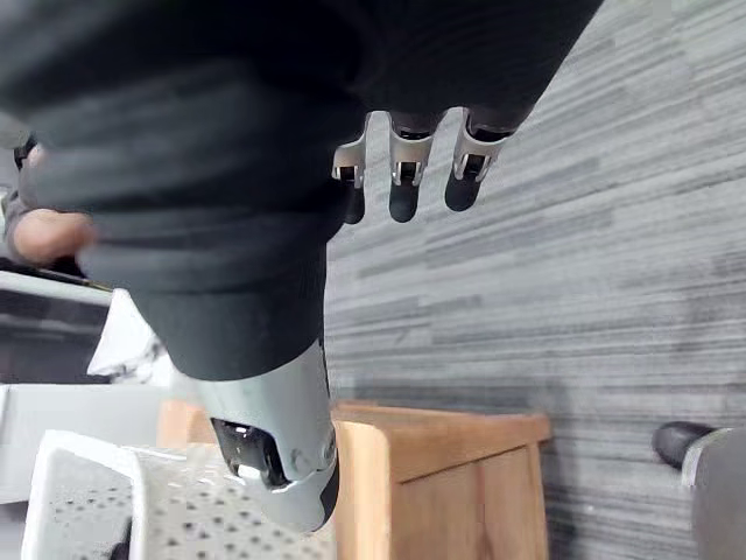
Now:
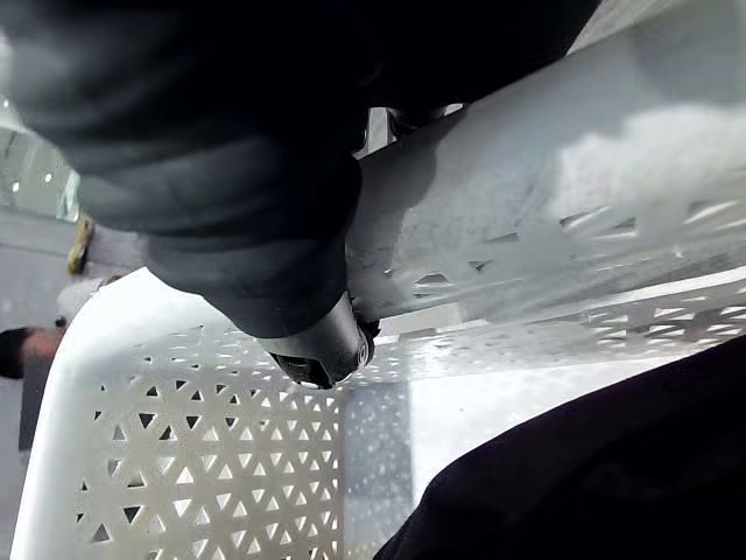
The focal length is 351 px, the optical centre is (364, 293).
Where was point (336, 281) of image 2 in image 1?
on the gripper
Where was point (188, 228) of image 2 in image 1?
on the gripper
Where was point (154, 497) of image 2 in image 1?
out of view
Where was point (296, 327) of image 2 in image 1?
on the gripper
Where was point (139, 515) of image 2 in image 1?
out of view
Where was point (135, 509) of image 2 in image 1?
out of view
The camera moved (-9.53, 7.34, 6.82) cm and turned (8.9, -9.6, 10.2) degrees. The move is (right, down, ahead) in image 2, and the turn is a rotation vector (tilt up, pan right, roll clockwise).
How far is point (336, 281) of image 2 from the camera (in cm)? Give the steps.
Same point in image 1: it moves with the camera, so can't triangulate
Estimated depth ~ 6.7 cm
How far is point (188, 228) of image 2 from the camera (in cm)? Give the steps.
Same point in image 1: it moves with the camera, so can't triangulate
Estimated depth ~ 5.0 cm
